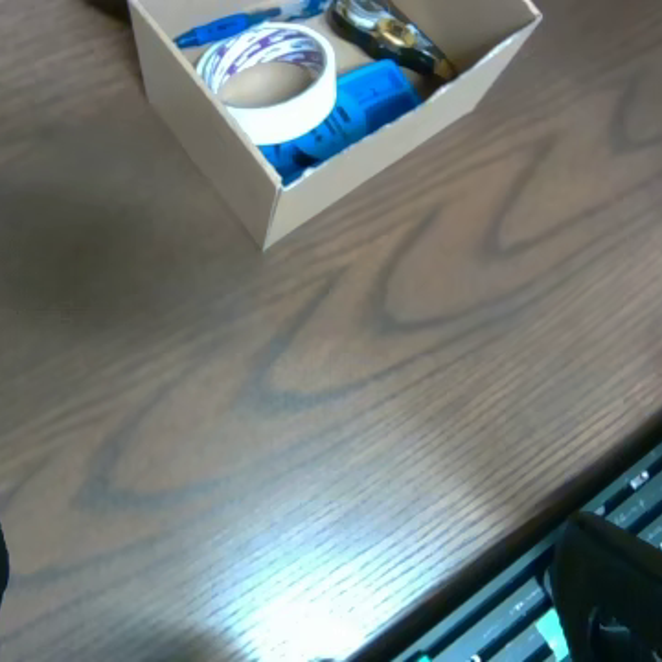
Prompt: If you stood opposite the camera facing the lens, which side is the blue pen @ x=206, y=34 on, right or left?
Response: Right.

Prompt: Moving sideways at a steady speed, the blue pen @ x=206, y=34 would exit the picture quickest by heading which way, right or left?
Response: Left.

